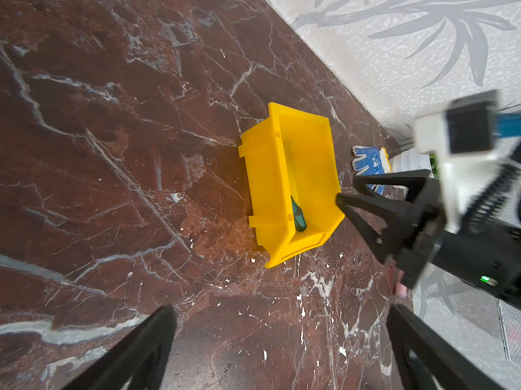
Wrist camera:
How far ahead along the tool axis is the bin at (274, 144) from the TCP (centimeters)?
18.3
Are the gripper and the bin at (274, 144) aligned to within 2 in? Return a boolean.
true
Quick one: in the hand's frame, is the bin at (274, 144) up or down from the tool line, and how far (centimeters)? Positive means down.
-2.2
